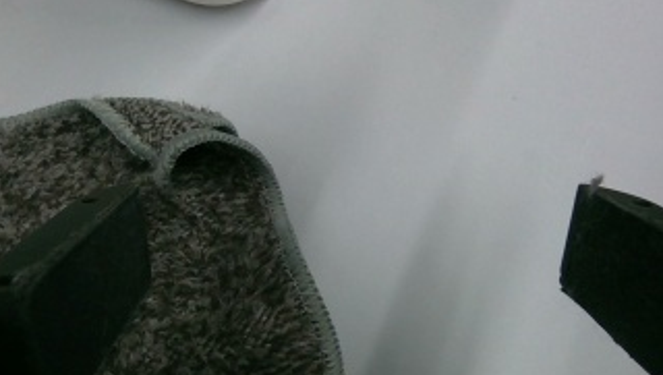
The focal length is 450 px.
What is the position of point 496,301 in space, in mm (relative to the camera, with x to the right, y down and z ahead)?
(56, 39, 158)

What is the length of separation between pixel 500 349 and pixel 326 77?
4.74 inches

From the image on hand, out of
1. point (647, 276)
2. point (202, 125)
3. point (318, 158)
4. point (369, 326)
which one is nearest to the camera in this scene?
point (647, 276)

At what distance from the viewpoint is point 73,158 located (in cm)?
15.0

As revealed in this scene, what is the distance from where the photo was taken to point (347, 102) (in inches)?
7.22

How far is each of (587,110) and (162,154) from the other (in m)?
0.167

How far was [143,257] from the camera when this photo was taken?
0.086 metres

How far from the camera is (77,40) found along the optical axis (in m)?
0.188

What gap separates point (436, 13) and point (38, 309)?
193mm

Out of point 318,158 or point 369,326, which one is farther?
point 318,158

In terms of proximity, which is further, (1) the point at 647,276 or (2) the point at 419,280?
(2) the point at 419,280

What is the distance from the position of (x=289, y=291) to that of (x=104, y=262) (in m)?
0.048

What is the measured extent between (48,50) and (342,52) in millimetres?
127

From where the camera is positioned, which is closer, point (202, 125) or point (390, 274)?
point (202, 125)

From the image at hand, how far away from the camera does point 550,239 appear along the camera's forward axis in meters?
0.167

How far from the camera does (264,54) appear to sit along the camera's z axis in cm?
19.0

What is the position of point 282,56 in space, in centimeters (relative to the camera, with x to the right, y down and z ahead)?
(-2.1, -5.6, 19.0)

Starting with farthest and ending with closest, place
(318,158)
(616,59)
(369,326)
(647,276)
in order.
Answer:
(616,59)
(318,158)
(369,326)
(647,276)

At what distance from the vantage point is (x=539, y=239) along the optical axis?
0.167 metres

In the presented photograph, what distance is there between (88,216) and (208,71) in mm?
126

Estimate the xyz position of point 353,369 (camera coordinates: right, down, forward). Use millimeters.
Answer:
(7, 59, 148)

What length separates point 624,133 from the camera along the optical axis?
0.607 feet

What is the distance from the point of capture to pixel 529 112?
0.186m
